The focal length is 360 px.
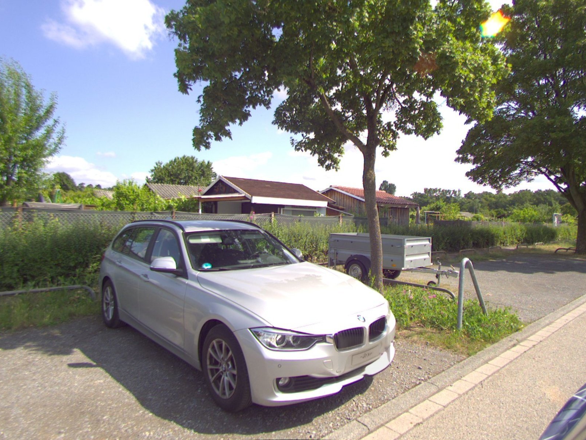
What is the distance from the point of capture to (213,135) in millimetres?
4966

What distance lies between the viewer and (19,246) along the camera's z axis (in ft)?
22.2

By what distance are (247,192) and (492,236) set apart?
15.3 m

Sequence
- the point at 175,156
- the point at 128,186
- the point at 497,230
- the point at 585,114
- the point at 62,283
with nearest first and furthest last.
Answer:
the point at 62,283
the point at 128,186
the point at 585,114
the point at 497,230
the point at 175,156

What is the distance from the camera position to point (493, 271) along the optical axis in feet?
33.5

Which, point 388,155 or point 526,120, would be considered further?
point 526,120

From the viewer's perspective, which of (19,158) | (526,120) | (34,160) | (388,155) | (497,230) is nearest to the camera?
(388,155)

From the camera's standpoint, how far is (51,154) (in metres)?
10.8

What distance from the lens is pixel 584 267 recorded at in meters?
11.6

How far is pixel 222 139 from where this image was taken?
5.27 metres

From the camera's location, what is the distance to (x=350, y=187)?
1965 cm

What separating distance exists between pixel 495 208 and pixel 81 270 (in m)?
76.1

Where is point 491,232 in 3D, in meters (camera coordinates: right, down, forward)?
(11.40, 0.70, 20.89)

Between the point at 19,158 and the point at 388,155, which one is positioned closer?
the point at 388,155

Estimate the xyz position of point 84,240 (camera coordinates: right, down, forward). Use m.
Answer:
(-4.26, 0.40, 7.40)

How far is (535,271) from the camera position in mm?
10442

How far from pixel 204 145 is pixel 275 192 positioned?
943 cm

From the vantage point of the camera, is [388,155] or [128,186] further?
[128,186]

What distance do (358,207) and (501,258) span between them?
21.5ft

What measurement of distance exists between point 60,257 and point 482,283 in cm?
903

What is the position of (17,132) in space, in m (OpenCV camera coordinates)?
(-7.44, -2.27, 9.76)

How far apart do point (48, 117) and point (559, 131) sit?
15606 millimetres

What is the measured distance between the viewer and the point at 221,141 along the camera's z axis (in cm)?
526
